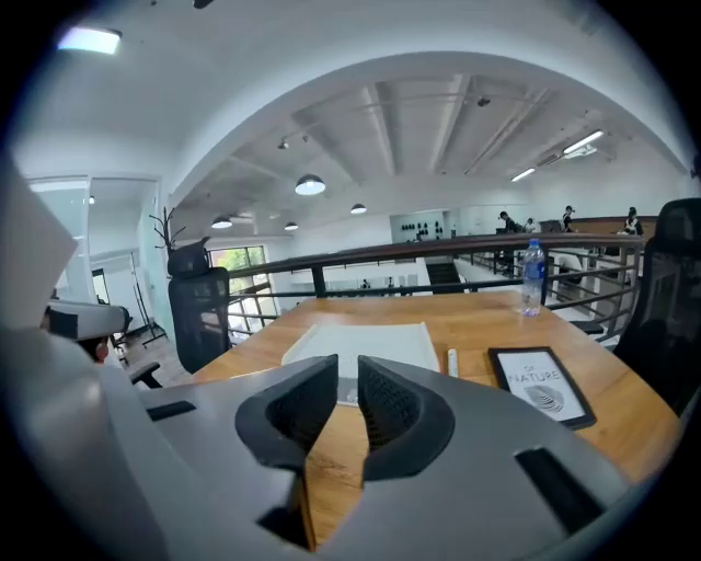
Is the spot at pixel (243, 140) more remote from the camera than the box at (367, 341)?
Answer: Yes.
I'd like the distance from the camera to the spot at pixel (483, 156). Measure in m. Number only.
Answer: 3.19
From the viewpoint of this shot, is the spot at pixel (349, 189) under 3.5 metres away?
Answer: No.
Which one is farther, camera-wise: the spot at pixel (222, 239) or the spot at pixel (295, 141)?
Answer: spot at pixel (222, 239)
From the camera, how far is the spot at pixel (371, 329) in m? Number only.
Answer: 0.33
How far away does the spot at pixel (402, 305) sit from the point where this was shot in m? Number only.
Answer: 0.61
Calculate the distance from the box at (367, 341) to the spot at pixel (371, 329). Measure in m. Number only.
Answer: 0.04
